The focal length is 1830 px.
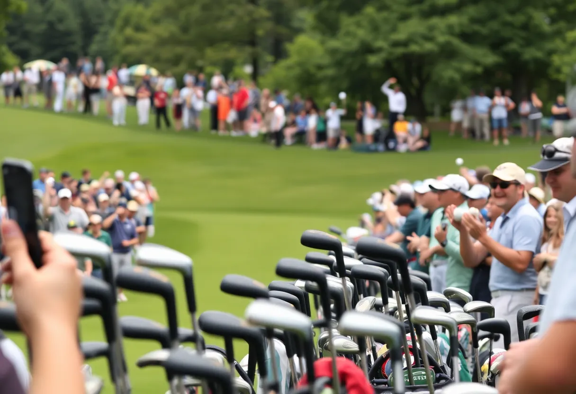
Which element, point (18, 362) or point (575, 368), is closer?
point (18, 362)

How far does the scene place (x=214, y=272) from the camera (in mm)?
37656

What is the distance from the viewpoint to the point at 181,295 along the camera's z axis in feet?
102

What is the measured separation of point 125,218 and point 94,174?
32802 millimetres

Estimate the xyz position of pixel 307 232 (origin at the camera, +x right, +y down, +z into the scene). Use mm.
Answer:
(78, 142, 7266)

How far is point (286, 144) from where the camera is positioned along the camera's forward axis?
76.2 metres

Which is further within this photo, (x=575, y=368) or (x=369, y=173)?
(x=369, y=173)

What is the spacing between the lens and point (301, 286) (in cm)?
1018

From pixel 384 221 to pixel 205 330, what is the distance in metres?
26.7

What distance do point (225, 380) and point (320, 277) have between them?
163cm

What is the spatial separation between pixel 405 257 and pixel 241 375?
4.56 feet

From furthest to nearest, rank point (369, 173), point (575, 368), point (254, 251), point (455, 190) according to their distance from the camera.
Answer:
point (369, 173), point (254, 251), point (455, 190), point (575, 368)

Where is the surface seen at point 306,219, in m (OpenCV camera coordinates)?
(0.51, 0.63, 51.19)

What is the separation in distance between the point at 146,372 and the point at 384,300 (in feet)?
38.1

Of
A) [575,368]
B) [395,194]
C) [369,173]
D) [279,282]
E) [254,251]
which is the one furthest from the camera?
[369,173]

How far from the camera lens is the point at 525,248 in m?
14.1

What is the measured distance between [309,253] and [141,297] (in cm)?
2367

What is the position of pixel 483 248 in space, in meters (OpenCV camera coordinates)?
(1.73, 0.46, 16.12)

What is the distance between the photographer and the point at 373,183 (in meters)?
62.5

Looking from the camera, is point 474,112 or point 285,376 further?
point 474,112

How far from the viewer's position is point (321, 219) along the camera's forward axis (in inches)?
2039

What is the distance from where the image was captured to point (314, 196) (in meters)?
60.7

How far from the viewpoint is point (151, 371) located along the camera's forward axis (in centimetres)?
2066
